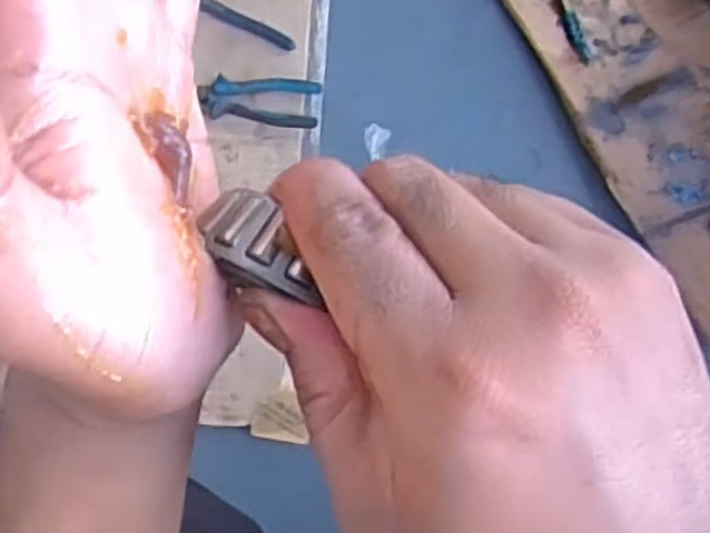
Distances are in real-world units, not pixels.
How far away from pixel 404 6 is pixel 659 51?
266 millimetres

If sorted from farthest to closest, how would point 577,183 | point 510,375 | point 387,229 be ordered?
point 577,183, point 387,229, point 510,375

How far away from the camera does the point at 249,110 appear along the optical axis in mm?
870

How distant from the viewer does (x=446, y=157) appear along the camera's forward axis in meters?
0.885

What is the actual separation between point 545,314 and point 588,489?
0.035m

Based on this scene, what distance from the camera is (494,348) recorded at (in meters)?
0.164

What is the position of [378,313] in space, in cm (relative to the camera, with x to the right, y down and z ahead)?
(0.5, 0.9, 17.1)

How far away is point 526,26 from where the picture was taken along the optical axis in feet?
2.947

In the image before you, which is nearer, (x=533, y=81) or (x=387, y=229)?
(x=387, y=229)

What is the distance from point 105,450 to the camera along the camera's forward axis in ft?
0.666

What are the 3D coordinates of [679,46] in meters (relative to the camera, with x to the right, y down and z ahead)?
(0.339, -0.230, 0.930)

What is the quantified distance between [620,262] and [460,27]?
0.777 m

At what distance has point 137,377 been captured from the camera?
0.574 feet

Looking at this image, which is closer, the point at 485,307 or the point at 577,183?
the point at 485,307

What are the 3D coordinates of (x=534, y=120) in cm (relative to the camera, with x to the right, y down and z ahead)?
(17.9, -14.5, 88.0)

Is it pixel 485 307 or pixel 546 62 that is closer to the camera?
pixel 485 307

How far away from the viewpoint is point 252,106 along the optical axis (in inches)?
34.30

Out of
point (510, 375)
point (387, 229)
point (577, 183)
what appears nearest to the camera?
point (510, 375)

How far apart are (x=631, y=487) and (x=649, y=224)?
2.292ft

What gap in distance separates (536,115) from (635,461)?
29.23 inches

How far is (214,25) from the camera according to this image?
0.886m

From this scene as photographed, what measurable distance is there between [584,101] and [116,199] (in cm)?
76.4

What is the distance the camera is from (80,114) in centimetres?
18.0
